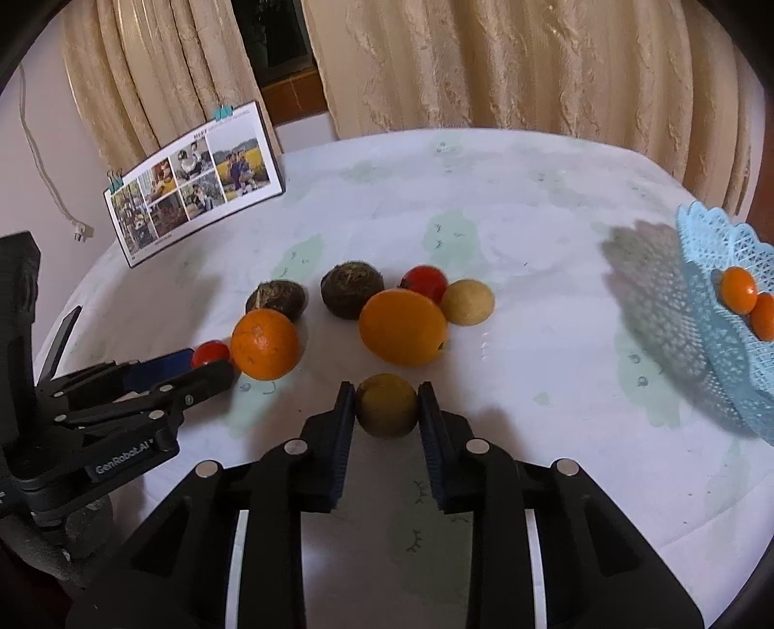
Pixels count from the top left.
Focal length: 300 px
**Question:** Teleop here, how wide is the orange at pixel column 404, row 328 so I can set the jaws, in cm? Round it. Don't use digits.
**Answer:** Four centimetres.

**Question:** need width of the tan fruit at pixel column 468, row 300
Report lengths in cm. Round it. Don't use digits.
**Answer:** Three centimetres.

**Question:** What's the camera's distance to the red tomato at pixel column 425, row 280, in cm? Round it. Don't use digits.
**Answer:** Sixteen centimetres.

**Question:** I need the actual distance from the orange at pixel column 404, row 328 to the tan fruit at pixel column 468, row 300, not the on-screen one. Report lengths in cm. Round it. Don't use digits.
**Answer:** Four centimetres.

